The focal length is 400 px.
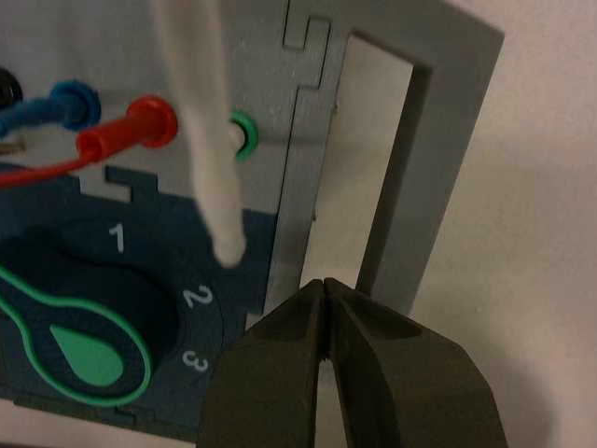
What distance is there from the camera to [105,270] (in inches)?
5.06

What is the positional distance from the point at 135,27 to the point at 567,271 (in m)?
0.228

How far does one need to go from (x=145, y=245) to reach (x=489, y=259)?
0.174 meters

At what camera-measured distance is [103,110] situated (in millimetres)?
110

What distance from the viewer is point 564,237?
0.203m

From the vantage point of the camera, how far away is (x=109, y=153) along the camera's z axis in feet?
0.279

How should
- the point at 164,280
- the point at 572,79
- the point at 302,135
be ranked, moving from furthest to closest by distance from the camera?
the point at 572,79, the point at 164,280, the point at 302,135

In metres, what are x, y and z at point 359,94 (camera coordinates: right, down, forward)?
(0.029, -0.061, 0.186)

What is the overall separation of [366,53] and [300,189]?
0.319 ft

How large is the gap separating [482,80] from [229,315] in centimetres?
10.3

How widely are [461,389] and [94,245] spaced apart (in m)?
0.115

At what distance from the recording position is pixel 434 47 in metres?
0.098

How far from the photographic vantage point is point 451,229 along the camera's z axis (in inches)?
8.19

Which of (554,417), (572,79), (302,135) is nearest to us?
(302,135)

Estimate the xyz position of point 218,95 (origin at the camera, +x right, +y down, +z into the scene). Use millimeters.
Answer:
(-21, -34, 106)

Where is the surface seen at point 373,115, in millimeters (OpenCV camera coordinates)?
(36, -52, 189)

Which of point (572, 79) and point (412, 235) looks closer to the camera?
point (412, 235)

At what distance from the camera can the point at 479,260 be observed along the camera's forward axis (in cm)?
21.3

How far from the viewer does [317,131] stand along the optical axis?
4.23 inches

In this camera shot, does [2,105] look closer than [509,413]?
Yes

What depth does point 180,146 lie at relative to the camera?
0.113 metres

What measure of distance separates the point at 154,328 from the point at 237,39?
0.288 ft
